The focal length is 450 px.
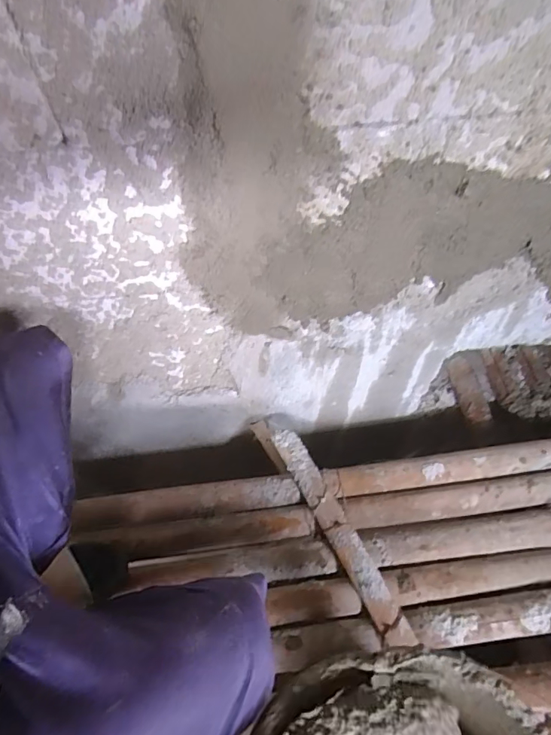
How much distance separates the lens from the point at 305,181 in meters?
0.476

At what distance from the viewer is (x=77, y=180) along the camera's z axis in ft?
1.502

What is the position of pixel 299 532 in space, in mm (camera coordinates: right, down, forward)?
(39, 266, 727)

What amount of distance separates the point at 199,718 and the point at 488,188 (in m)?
0.584

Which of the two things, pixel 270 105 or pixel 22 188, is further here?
pixel 22 188

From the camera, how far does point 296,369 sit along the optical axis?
0.740 metres

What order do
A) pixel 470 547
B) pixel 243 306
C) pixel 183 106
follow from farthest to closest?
pixel 470 547 > pixel 243 306 > pixel 183 106

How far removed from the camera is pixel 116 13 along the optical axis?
13.91 inches

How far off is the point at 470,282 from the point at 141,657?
1.888 feet

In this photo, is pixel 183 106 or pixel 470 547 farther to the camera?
pixel 470 547

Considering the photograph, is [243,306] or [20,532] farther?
[243,306]

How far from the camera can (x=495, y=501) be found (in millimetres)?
720

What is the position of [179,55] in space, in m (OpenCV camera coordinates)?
(-0.079, -0.258, 0.373)

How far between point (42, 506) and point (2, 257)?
11.33 inches

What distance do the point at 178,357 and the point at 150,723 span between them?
463mm

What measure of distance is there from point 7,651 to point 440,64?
61.8 cm

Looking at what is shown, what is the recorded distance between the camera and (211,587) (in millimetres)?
436

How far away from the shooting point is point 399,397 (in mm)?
850

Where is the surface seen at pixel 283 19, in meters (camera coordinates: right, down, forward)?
(0.006, -0.271, 0.351)

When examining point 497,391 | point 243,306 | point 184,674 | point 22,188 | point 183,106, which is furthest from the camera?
point 497,391

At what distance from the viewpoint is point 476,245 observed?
562 mm

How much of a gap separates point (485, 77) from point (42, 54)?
386mm

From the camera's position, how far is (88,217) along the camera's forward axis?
0.493 meters
